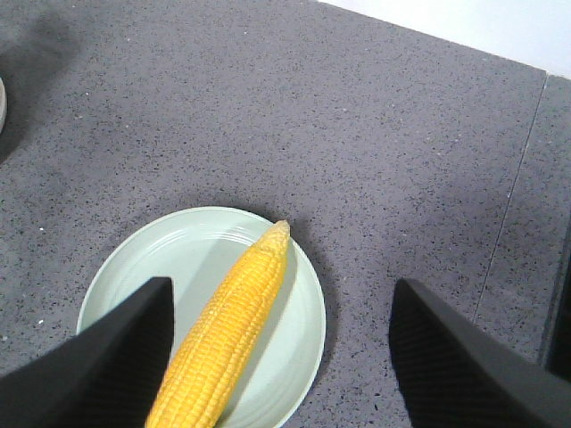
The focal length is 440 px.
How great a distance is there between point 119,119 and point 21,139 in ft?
0.33

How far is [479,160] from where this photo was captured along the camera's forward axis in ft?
1.45

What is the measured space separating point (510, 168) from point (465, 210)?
6.9 cm

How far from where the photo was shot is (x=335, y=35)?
527 mm

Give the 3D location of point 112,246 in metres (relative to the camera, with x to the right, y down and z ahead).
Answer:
(-0.160, 0.042, 0.412)

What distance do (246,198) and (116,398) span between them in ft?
1.15

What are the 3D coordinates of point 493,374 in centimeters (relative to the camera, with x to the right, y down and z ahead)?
(3.5, 2.9, 7.4)

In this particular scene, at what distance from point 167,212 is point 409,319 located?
352 mm

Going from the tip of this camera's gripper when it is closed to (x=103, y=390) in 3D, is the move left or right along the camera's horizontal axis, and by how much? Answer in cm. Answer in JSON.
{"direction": "left", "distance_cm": 3.0}

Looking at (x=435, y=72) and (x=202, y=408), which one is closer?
(x=202, y=408)

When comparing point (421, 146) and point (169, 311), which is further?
point (421, 146)

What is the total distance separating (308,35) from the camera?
529 mm

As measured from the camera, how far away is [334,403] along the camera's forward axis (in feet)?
1.13

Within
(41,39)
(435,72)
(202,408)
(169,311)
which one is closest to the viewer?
(169,311)

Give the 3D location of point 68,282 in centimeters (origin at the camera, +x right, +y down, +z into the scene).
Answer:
(-19.3, 7.2, 39.7)

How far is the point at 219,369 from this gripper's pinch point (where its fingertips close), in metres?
0.22

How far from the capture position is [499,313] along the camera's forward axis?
0.37 metres

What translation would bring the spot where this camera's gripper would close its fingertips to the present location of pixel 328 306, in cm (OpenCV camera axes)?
(3.7, 6.0, 25.9)

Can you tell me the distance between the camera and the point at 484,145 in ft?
1.48

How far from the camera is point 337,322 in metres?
0.37

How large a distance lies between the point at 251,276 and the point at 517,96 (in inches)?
13.78

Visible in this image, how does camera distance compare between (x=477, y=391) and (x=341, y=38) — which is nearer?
(x=477, y=391)

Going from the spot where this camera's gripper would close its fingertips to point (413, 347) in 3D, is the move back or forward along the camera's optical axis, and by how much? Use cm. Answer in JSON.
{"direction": "back", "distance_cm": 1.8}

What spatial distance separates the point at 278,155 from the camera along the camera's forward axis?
452mm

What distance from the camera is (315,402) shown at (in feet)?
1.13

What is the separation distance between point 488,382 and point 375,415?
0.30 m

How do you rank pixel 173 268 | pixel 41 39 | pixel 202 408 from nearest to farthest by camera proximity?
1. pixel 202 408
2. pixel 173 268
3. pixel 41 39
